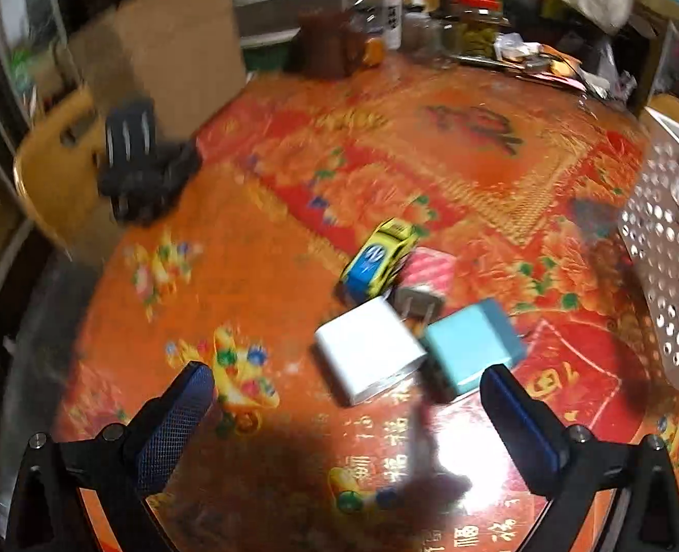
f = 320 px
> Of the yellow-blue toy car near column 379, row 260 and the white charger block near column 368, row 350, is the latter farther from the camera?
No.
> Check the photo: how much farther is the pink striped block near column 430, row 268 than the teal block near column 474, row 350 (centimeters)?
3.2 cm.
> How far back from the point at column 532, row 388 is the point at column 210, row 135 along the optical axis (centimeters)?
21.1 cm.
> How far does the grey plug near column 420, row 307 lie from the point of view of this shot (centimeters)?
19.1 cm.
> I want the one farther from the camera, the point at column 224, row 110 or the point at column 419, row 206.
The point at column 224, row 110.
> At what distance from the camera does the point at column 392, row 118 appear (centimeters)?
36.8 cm.
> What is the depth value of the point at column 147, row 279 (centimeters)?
24.5 cm.
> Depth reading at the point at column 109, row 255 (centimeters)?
26.8 cm.
